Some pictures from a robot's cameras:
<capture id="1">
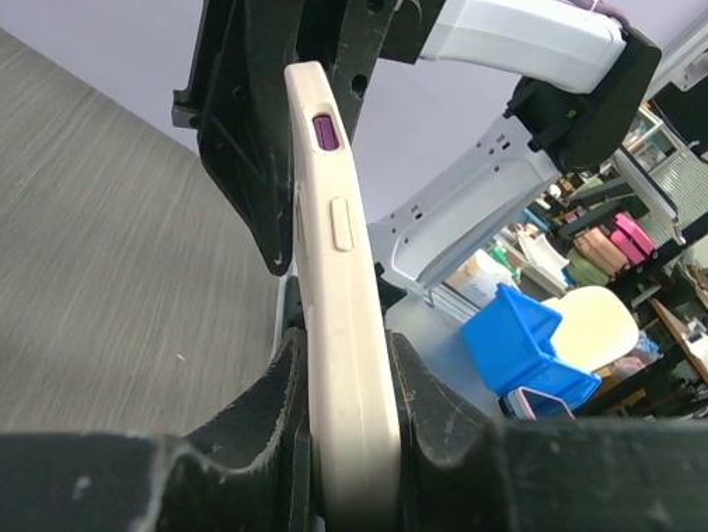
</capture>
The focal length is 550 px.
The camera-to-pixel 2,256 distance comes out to 45.5 cm.
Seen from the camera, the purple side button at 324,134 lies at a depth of 13.8 cm.
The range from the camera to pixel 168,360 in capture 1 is 49.9 cm.
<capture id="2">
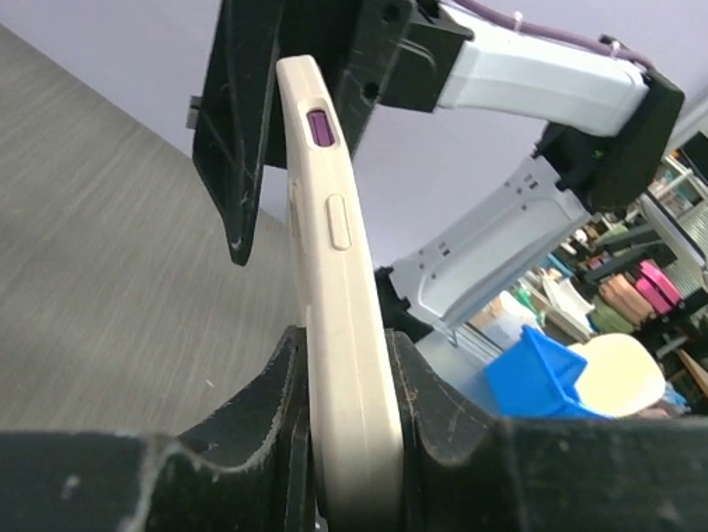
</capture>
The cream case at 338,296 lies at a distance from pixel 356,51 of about 16.4 cm.
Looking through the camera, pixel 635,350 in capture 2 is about 208.7 cm away.
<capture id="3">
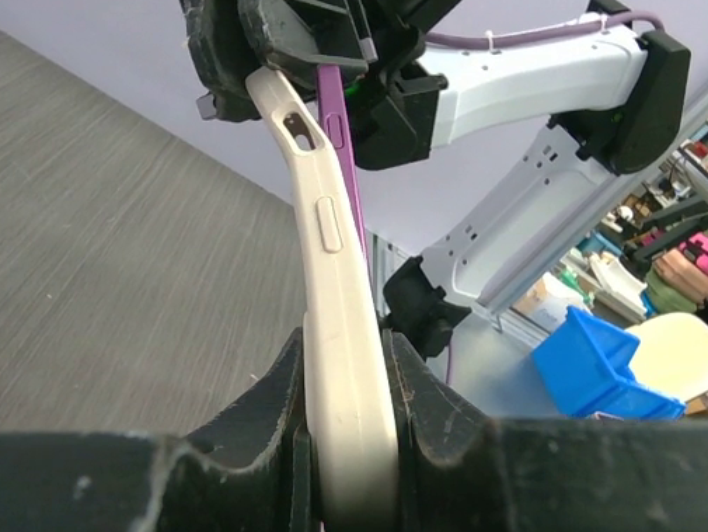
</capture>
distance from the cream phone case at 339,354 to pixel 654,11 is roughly 81.5 cm
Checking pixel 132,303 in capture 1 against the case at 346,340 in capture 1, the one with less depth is the case at 346,340 in capture 1.
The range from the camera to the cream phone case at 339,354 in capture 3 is 9.0 cm.
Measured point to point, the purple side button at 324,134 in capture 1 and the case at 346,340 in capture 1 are 6.4 cm apart.
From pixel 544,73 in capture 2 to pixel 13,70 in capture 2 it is 58.7 cm.
